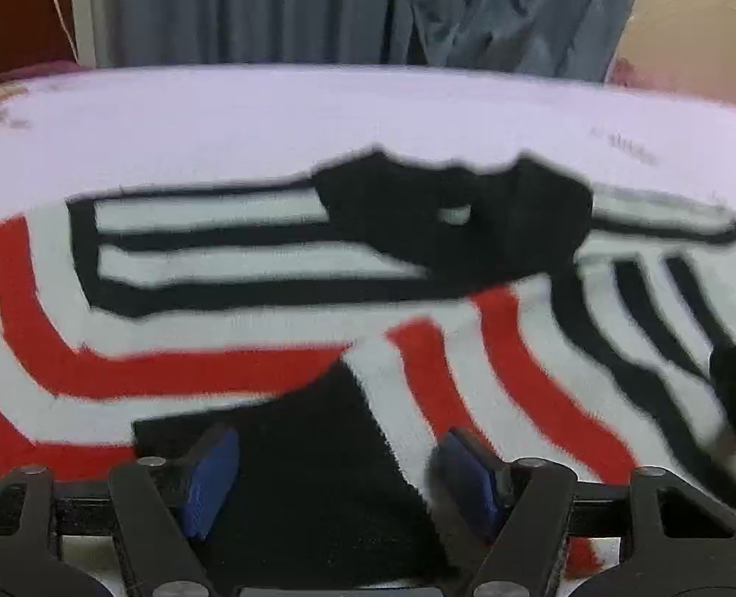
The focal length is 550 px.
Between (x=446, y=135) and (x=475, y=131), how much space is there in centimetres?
2.8

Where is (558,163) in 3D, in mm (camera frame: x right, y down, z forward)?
(133, -94, 358)

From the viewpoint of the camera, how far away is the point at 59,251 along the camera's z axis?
22.2 cm

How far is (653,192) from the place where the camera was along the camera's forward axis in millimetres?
347

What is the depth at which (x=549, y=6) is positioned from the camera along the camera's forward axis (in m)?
1.305

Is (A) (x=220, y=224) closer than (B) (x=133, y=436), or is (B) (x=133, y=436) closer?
(B) (x=133, y=436)

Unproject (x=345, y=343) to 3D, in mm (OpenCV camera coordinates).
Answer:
(-8, 16, 197)

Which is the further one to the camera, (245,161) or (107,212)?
(245,161)

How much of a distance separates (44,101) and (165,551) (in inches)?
17.59

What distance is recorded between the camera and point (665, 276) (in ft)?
0.826

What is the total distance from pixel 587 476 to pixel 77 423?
6.50 inches

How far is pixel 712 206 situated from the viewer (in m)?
0.347

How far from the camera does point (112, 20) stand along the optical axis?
4.194 ft

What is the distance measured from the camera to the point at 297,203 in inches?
10.80

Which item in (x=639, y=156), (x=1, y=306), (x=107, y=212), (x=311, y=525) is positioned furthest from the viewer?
(x=639, y=156)

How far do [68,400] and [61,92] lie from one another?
0.362 m

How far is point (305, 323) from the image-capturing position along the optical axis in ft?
0.670

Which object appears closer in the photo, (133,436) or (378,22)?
(133,436)

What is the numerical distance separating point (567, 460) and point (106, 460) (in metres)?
0.145

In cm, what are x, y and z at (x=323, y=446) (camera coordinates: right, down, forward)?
(-1.3, 4.5, 16.2)

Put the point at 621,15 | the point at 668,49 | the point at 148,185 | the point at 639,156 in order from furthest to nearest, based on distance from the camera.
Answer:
1. the point at 668,49
2. the point at 621,15
3. the point at 639,156
4. the point at 148,185

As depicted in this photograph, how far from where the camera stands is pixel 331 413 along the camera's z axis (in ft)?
0.563

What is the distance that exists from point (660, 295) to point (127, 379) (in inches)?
9.27
